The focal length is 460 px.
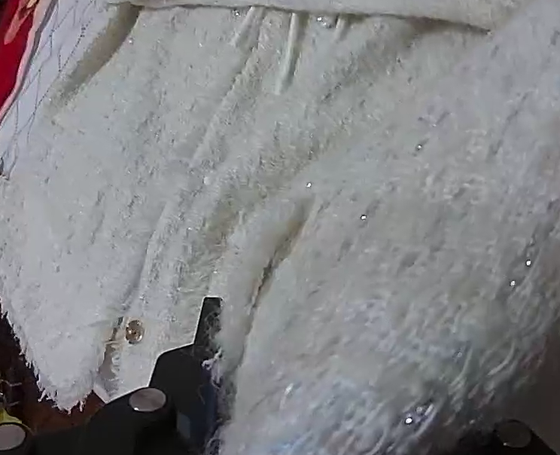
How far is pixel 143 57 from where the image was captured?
311mm

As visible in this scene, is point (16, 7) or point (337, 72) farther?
point (16, 7)

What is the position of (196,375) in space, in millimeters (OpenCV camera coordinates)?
(-17, 31, 92)

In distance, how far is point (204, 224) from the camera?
0.235 m

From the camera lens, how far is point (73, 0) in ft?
1.500

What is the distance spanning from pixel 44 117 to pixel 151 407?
42.5 centimetres

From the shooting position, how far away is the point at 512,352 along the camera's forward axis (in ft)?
0.211

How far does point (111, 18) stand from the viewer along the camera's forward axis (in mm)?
330

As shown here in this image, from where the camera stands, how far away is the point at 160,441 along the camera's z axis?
0.253 ft

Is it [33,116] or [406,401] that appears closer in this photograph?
[406,401]

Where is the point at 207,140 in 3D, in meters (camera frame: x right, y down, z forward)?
(-0.040, -0.048, 0.248)

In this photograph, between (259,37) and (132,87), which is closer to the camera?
(259,37)

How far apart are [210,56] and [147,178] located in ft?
0.281

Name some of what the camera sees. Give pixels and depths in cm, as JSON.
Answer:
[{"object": "white fluffy cardigan", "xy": [364, 101], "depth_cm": 19.4}]

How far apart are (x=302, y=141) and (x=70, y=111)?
26.1 cm

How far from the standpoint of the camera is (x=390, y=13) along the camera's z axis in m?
0.183

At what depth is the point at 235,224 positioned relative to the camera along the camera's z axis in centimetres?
22.5

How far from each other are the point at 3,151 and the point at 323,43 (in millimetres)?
472
